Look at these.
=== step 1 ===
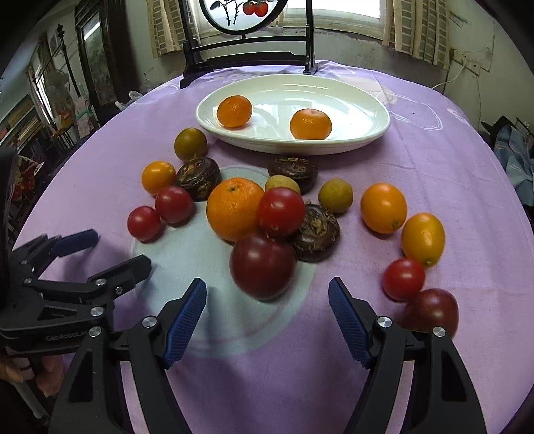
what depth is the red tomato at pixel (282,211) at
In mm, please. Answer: Depth: 112 mm.
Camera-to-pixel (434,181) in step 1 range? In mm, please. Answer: Around 170 mm.
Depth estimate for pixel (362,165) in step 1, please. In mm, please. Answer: Pixel (362,165) in step 1 sits about 191 mm away.
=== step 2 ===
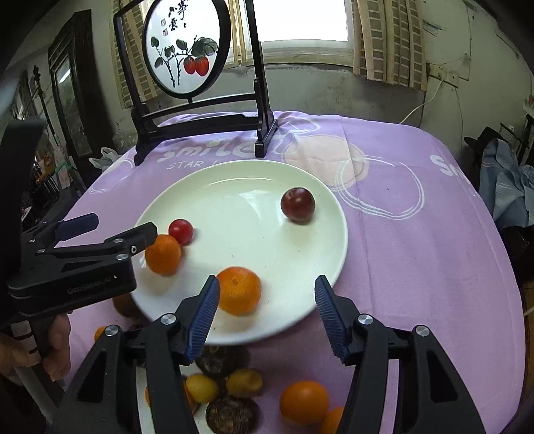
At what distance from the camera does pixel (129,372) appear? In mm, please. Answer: Around 52 mm.
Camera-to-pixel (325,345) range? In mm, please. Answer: About 154 mm.
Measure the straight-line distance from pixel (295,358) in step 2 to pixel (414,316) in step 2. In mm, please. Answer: Looks like 122 mm.
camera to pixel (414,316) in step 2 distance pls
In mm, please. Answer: Depth: 150 mm.
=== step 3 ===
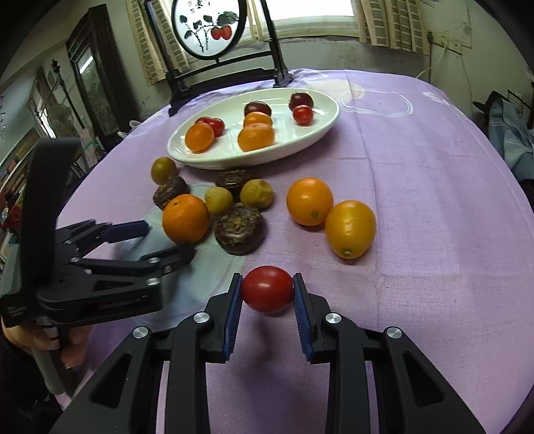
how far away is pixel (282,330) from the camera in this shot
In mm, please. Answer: I'd say 119 mm.
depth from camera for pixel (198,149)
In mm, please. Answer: 264 mm.
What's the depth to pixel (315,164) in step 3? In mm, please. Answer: The depth is 215 mm.
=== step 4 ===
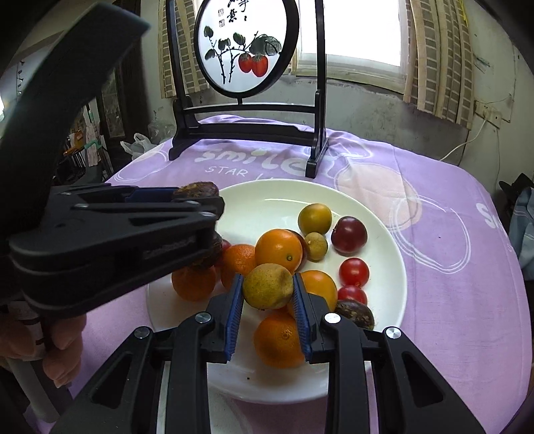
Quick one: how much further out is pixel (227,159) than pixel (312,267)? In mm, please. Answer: Depth difference is 192 mm.
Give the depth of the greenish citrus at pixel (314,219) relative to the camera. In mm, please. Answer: The greenish citrus at pixel (314,219) sits about 216 mm away.
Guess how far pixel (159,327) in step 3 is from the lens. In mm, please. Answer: Pixel (159,327) in step 3 sits about 133 mm away.
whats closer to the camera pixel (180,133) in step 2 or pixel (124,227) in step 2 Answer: It looks like pixel (124,227) in step 2 is nearer.
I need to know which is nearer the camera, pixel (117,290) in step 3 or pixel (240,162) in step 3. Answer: Pixel (117,290) in step 3 is closer.
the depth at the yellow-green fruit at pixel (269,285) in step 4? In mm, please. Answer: That's 105 mm.
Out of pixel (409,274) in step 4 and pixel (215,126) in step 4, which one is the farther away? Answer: Pixel (215,126) in step 4 is deeper.
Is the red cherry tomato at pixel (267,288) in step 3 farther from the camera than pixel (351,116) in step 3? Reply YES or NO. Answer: NO
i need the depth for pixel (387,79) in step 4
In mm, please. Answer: Depth: 609 mm.
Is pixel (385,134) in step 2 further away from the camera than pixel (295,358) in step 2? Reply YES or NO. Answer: YES
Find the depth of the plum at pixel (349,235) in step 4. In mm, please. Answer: Depth: 196 mm.
